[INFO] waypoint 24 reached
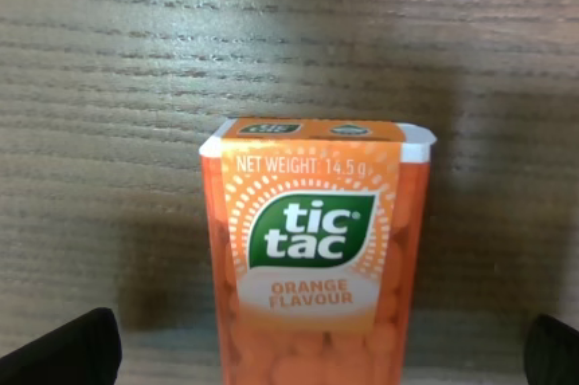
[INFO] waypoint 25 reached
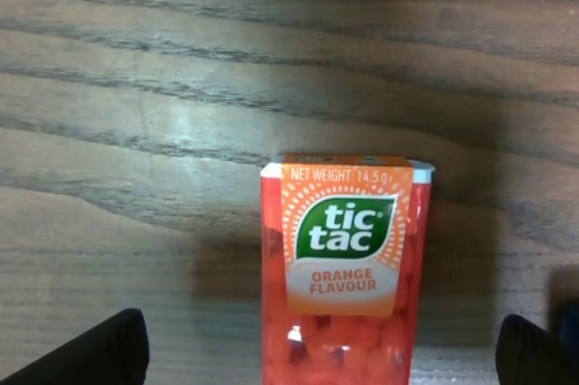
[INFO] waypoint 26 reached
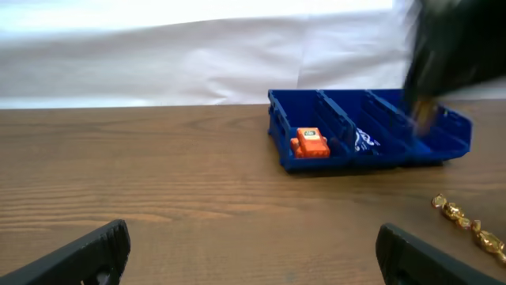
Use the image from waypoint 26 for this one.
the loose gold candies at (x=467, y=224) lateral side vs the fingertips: right
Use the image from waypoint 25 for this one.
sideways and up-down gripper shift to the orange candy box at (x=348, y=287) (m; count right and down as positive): [0.007, -0.008]
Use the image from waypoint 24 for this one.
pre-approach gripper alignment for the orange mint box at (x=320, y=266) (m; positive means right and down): [0.002, -0.027]
